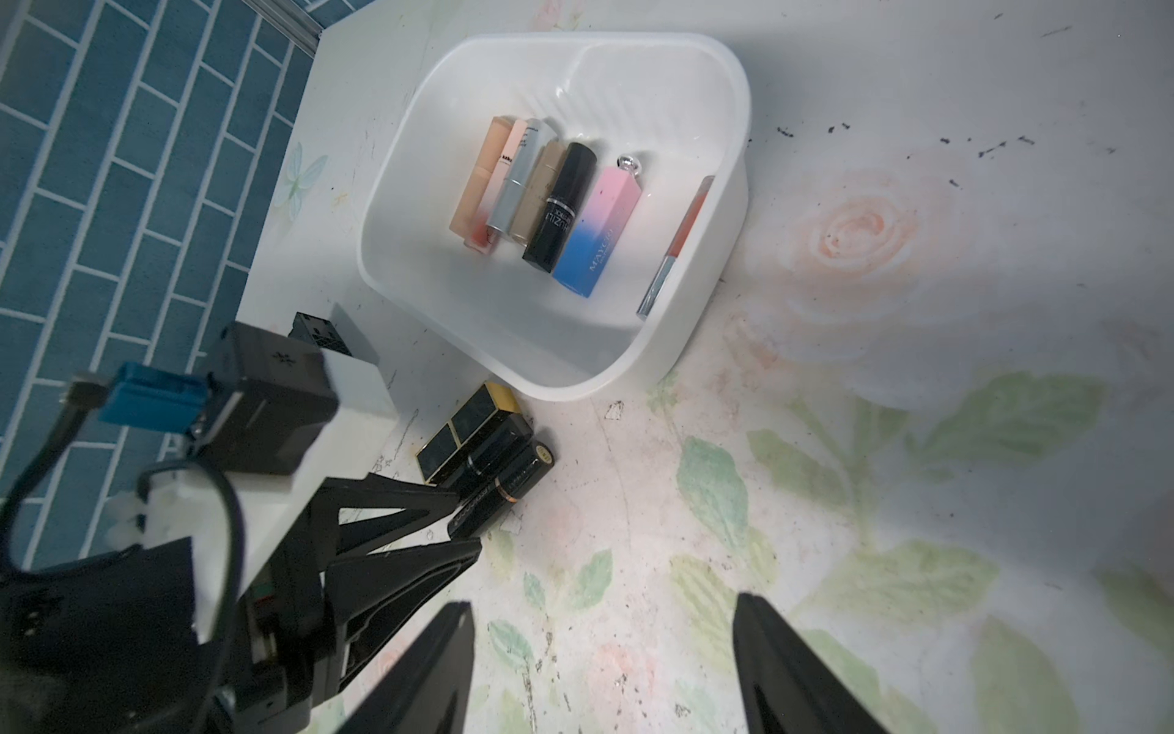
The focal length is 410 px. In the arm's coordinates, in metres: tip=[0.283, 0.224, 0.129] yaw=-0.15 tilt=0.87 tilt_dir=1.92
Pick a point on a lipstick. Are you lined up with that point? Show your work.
Lipstick: pixel (572, 181)
Where the gripper would land if it went straight down: (720, 559)
Gap right in the image ≈ -0.068 m
Gap up in the image ≈ 0.205 m
Image right, in the arm's axes = (cos(yaw), sin(yaw)) = (cos(-0.15), sin(-0.15)) = (0.989, -0.149)
Image up, in the arm's axes = (-sin(yaw), cos(yaw)) = (0.149, 0.989)
Move = gap right × image right + gap up × image up = -0.068 × (0.989, -0.149) + 0.205 × (0.149, 0.989) = (-0.037, 0.213) m
Goal = tip + move = (0.283, 0.224) + (-0.037, 0.213) = (0.246, 0.437) m
Distance to move = √((-0.037)² + 0.213²) = 0.216 m
Lined up (within 0.02 m)? 0.216 ≥ 0.02, so no
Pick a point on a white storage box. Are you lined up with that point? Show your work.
White storage box: pixel (650, 95)
Where the gripper would land if it went straight down: (720, 559)
Gap right in the image ≈ -0.010 m
Gap up in the image ≈ 0.223 m
Image right, in the arm's axes = (cos(yaw), sin(yaw)) = (cos(-0.15), sin(-0.15)) = (0.989, -0.149)
Image up, in the arm's axes = (-sin(yaw), cos(yaw)) = (0.149, 0.989)
Move = gap right × image right + gap up × image up = -0.010 × (0.989, -0.149) + 0.223 × (0.149, 0.989) = (0.023, 0.222) m
Goal = tip + move = (0.283, 0.224) + (0.023, 0.222) = (0.306, 0.446) m
Distance to move = √(0.023² + 0.222²) = 0.223 m
Lined up (within 0.02 m)? 0.223 ≥ 0.02, so no
